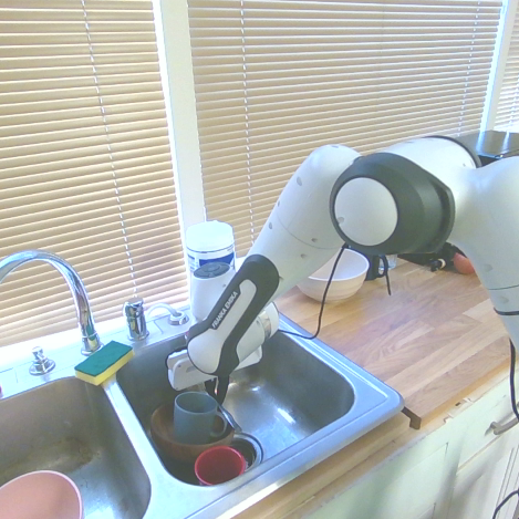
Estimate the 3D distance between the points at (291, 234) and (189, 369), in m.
0.416
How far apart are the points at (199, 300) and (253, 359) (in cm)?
22.2
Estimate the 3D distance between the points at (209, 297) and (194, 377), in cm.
20.0
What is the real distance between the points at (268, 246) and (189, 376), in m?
0.394
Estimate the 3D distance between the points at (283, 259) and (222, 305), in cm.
12.3
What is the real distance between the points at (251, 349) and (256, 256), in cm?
19.8
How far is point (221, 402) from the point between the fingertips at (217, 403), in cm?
1.7
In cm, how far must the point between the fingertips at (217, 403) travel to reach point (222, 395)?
3.3
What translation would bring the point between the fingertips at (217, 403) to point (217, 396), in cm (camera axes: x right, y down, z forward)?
0.1, -2.3, -2.6
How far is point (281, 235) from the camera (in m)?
0.585
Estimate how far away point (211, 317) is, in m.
0.666
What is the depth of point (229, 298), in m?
0.633
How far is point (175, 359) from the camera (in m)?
0.845
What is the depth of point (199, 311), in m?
0.793
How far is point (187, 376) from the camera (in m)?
0.862
